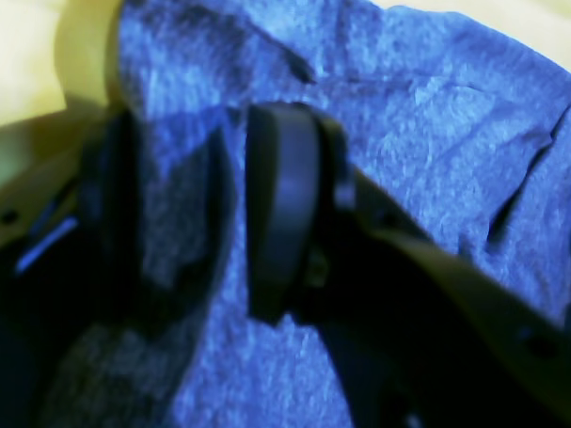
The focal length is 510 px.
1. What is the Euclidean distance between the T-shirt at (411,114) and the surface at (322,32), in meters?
0.054 m
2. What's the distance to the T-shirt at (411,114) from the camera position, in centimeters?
19.0 cm
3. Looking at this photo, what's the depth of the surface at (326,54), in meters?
0.154 m
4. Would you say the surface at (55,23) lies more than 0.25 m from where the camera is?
nope
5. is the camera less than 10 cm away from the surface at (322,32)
nope
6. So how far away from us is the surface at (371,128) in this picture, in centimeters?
17.4 cm
